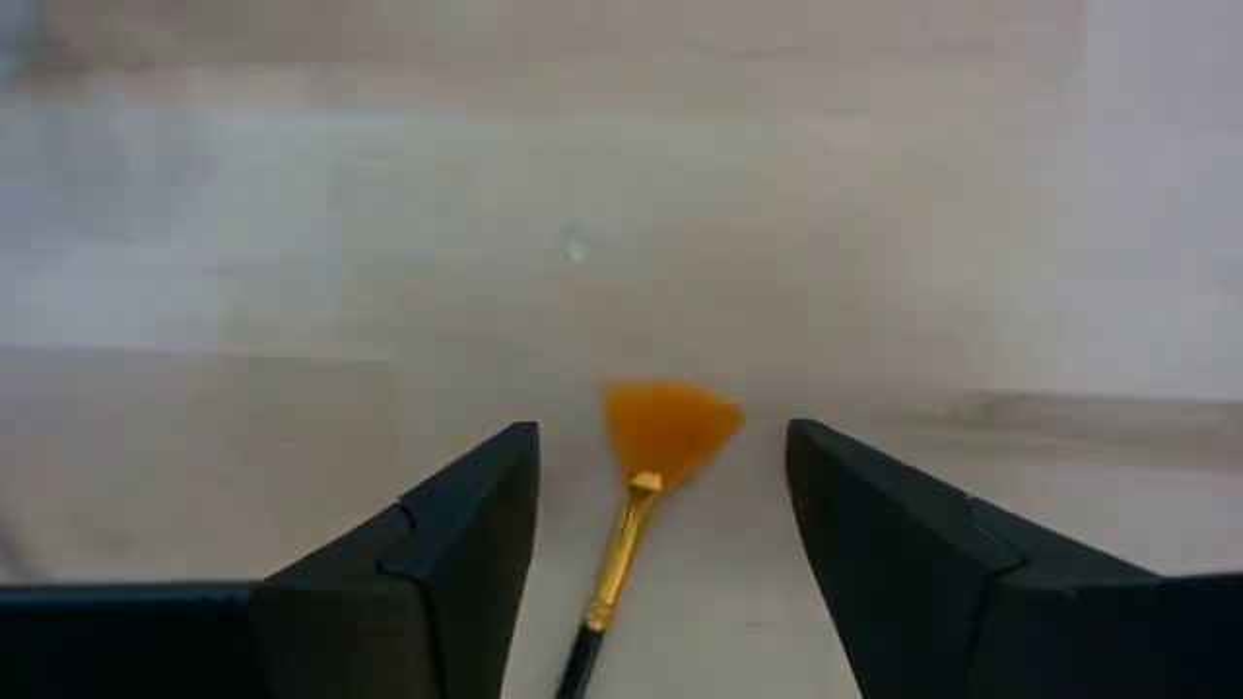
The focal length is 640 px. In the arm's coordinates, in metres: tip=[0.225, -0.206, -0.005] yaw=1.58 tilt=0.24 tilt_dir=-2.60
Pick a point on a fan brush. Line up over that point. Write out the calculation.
Fan brush: at (641, 488)
Where the gripper would land: (679, 442)
Gap right in the image: about -0.007 m
Gap up in the image: about -0.009 m
Image right, in the arm's axes = (cos(yaw), sin(yaw)) = (cos(1.58), sin(1.58)) = (-0.009, 1.000)
Image up, in the arm's axes = (-sin(yaw), cos(yaw)) = (-1.000, -0.009)
Move = gap right * image right + gap up * image up = -0.007 * (-0.009, 1.000) + (-0.009) * (-1.000, -0.009) = (0.009, -0.007) m
Goal = tip + move = (0.225, -0.206) + (0.009, -0.007) = (0.234, -0.213) m
Distance to move = sqrt(0.009^2 + (-0.007)^2) = 0.011 m
Lined up before moving (within 0.02 m)? 0.011 < 0.02, so yes
